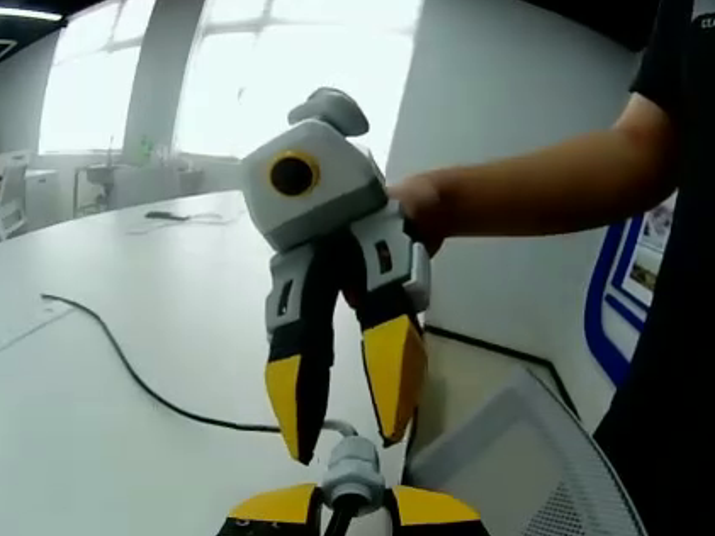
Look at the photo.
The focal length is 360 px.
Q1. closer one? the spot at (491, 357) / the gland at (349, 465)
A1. gland at (349, 465)

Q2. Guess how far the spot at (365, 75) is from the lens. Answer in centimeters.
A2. 232.5

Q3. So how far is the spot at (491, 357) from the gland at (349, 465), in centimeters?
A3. 270.4

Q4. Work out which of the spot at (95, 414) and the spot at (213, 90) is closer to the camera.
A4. spot at (95, 414)

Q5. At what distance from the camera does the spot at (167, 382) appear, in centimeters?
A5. 38.4

